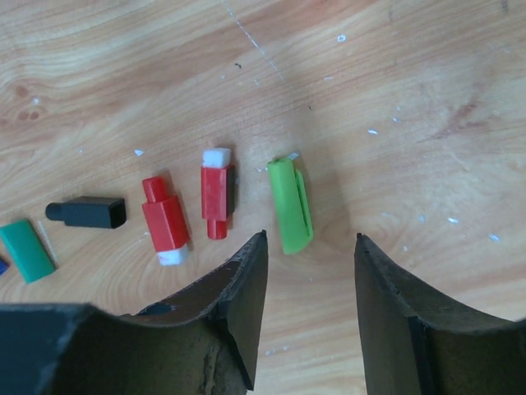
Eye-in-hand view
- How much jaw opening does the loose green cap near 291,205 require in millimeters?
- The loose green cap near 291,205: about 15 mm.
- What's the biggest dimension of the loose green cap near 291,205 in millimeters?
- It's about 42 mm long.
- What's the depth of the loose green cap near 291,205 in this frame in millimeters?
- It's roughly 155 mm from the lens.
